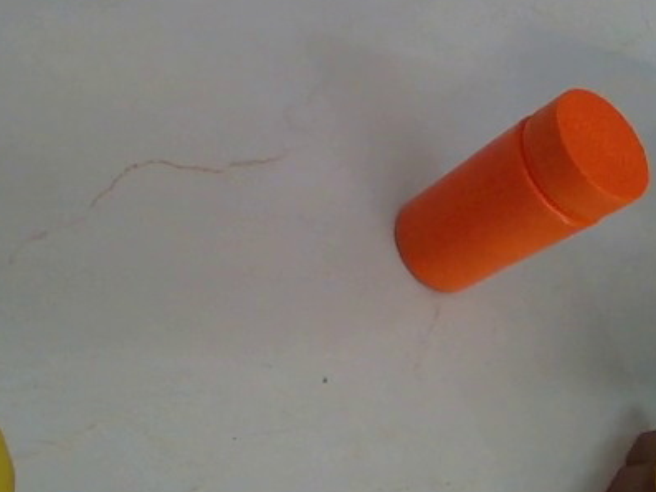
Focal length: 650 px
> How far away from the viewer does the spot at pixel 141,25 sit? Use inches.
11.6 in or so.
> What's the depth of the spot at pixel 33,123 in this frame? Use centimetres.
It's about 25.3 cm away.
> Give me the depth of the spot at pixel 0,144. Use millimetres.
The depth is 243 mm.
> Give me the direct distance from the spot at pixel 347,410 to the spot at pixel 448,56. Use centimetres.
I'd say 23.8 cm.
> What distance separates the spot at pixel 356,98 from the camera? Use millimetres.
Roughly 349 mm.
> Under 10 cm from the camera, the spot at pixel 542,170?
No
